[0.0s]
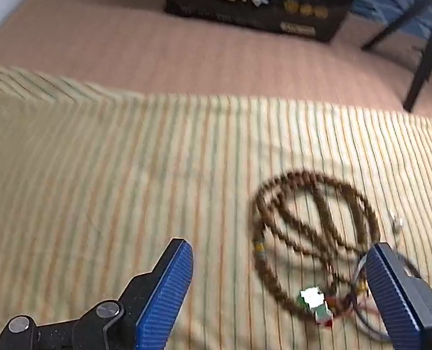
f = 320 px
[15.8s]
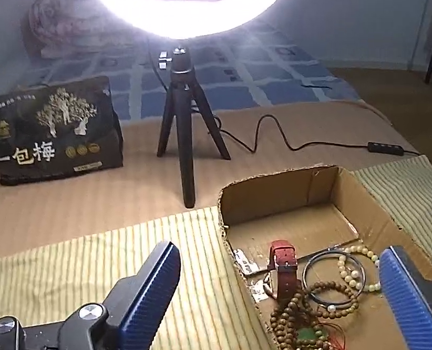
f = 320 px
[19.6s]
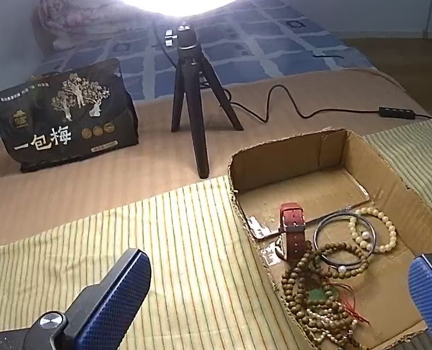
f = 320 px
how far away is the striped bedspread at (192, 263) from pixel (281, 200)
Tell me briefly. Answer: Looks like 0.132 meters.
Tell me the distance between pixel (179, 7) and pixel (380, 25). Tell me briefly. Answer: Just about 1.819 meters.
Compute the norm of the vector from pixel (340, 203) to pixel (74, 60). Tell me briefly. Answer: Roughly 0.928 meters.
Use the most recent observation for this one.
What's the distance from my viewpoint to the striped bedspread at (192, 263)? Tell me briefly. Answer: 0.346 meters.
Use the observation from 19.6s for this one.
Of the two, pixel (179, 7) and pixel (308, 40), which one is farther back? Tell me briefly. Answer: I'd go with pixel (308, 40).
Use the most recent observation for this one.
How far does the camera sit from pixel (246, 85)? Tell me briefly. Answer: It's roughly 0.637 meters from the lens.
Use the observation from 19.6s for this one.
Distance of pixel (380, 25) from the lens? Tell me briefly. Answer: Approximately 1.656 meters.
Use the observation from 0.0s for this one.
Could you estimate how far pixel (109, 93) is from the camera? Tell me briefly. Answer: Estimated at 0.272 meters.
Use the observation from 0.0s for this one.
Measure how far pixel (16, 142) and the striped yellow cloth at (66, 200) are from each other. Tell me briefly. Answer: Approximately 0.075 meters.
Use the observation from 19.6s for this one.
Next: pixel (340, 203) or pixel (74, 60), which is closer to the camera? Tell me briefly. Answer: The closer one is pixel (340, 203).
